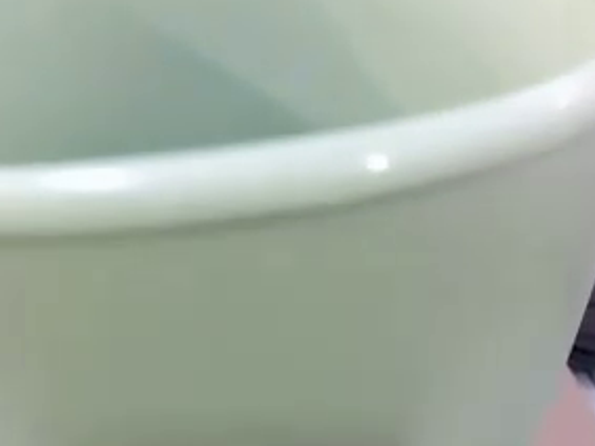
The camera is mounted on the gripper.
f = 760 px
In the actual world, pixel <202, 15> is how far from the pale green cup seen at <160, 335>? 74 mm
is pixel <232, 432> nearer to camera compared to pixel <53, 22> yes
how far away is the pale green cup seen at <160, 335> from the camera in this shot 47 mm
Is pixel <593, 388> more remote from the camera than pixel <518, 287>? yes
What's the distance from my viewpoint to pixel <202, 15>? 110 mm
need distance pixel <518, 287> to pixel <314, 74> 63 mm
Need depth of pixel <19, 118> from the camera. 105 mm
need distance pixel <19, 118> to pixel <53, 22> 15 mm
